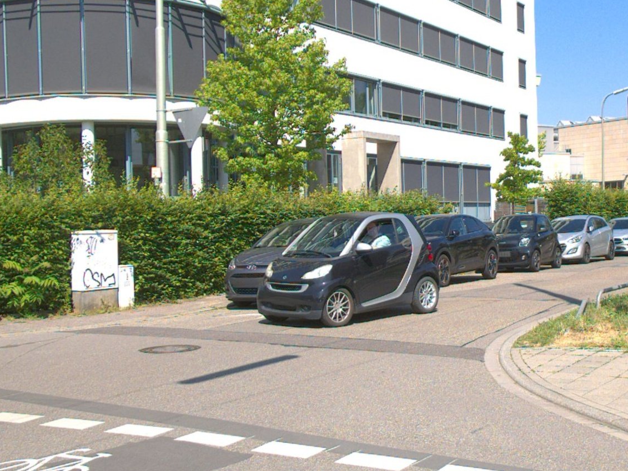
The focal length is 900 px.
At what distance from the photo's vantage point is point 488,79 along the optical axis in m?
47.6

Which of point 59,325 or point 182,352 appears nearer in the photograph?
point 182,352

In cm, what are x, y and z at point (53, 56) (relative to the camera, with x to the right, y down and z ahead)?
(-673, -443, 2403)

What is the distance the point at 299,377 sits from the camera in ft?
26.6

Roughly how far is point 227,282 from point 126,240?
7.18 ft

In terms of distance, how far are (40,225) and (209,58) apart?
9426 millimetres

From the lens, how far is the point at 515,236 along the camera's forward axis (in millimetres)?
23753

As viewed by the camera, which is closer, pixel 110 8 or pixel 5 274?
pixel 5 274

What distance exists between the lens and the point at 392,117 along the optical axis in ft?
128

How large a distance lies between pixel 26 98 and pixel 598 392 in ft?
68.4

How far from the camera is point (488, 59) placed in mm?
47719

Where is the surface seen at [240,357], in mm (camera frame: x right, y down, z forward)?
(-751, 1206, 9405)

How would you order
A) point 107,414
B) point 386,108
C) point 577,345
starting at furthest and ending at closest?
point 386,108 > point 577,345 > point 107,414

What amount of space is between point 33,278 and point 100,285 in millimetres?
1136

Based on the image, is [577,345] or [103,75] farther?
[103,75]

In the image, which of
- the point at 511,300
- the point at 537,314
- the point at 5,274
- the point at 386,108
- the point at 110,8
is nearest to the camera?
the point at 537,314

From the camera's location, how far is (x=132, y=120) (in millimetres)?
24519

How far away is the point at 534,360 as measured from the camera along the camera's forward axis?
8.46 m

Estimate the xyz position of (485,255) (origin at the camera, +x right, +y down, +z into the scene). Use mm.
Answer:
(4056, 451, 21016)

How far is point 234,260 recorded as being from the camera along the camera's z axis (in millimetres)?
15746

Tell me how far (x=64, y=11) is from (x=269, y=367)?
17.1 metres

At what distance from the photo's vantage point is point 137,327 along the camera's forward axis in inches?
486

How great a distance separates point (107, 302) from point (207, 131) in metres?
11.7
